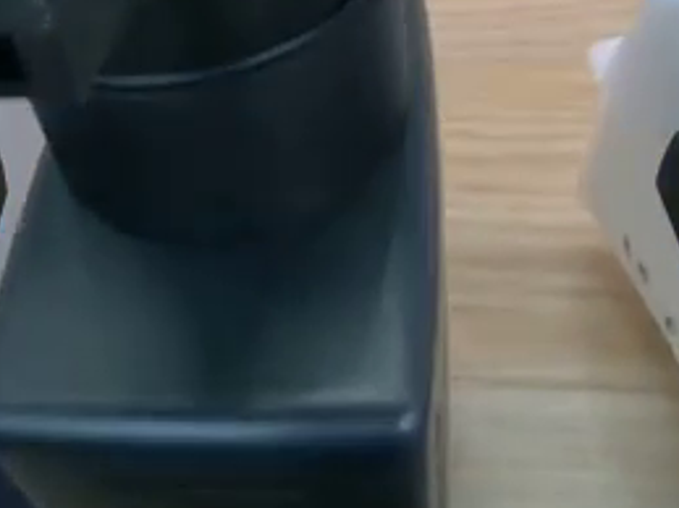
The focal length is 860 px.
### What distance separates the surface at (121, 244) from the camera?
8.5 centimeters

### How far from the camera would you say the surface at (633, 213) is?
16.7 centimeters

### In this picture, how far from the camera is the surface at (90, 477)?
7.9 centimeters

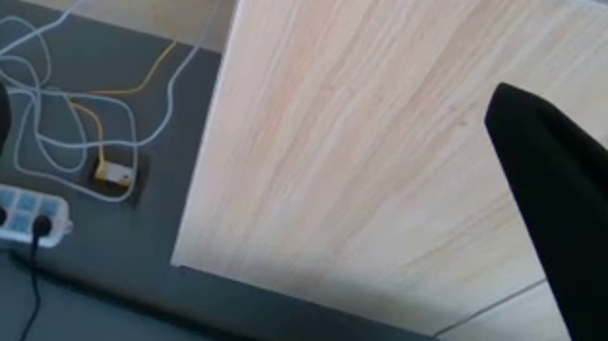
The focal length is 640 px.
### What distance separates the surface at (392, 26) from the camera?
47.5 centimeters

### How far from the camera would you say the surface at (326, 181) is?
68.2 centimeters

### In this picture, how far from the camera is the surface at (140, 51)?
115.0 centimeters

